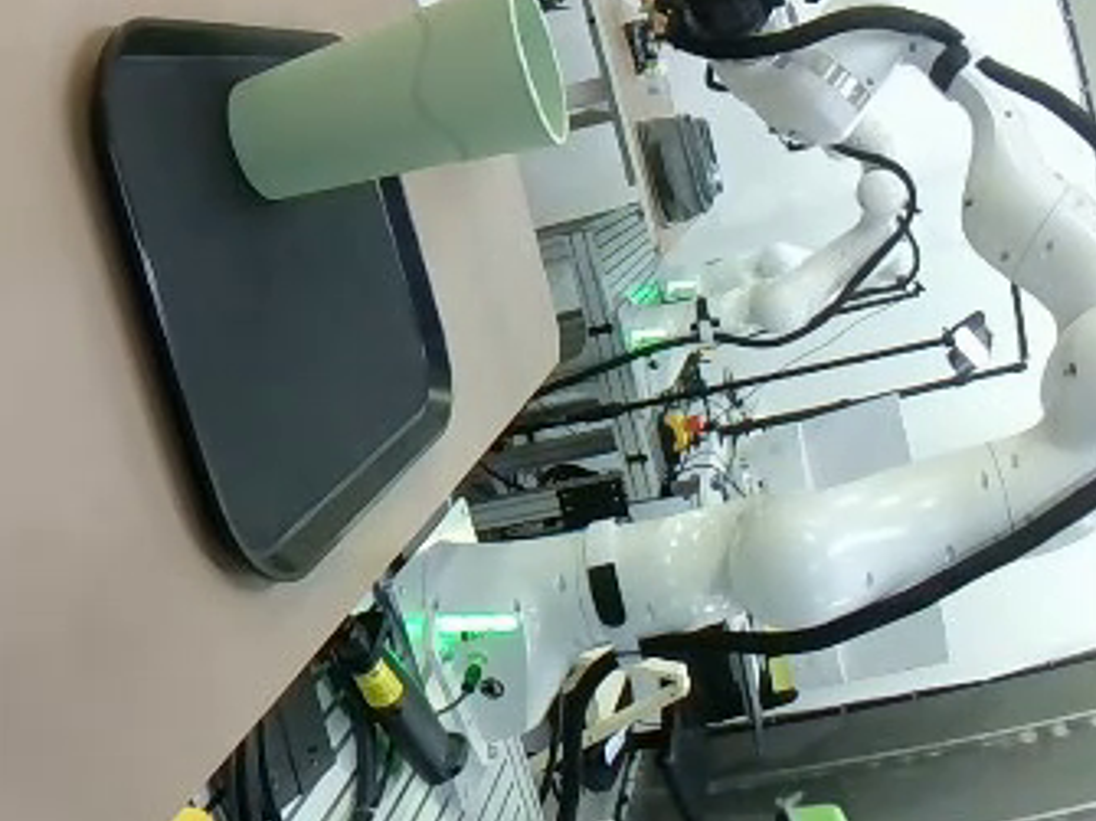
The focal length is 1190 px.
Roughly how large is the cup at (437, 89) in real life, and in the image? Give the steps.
Physical size ≈ 16.1 cm
Edge pixels: (238, 151), (553, 54)
Size in pixels = √((553 - 238)² + (151 - 54)²) = 330 px
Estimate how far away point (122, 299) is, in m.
0.46
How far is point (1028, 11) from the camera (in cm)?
282.2
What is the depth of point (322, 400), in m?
0.64
